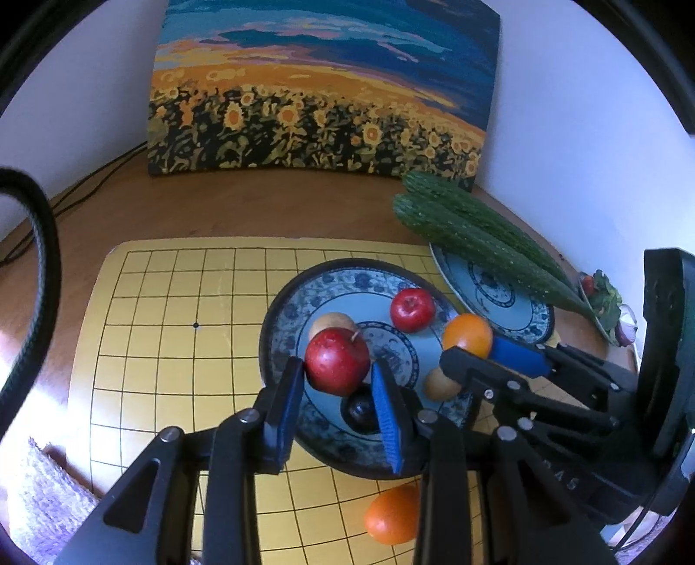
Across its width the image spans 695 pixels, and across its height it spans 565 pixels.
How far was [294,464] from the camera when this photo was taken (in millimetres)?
117

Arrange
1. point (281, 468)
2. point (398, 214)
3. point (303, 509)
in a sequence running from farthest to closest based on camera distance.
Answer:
point (398, 214) > point (303, 509) > point (281, 468)

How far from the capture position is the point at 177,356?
0.439 ft

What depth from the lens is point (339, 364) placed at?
107mm

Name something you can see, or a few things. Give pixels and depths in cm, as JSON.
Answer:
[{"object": "blue patterned plate", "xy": [282, 313], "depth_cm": 15.6}, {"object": "red apple", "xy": [336, 360], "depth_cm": 10.7}]

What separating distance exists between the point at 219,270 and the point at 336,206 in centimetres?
14.3

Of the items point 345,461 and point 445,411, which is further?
point 445,411

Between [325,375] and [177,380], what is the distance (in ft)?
0.29

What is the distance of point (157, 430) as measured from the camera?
0.10m

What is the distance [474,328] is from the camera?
0.14 m

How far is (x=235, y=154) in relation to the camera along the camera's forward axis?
0.26m

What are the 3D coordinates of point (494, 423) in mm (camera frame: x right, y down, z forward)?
(118, 94, 156)

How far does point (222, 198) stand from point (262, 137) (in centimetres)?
9.1

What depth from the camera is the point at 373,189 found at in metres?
0.31

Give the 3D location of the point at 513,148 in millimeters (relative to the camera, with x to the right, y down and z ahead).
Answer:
(337, -280, 365)

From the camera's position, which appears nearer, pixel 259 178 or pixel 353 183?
pixel 259 178

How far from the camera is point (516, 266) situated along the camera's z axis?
0.675 feet

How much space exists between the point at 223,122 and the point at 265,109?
4.9 cm
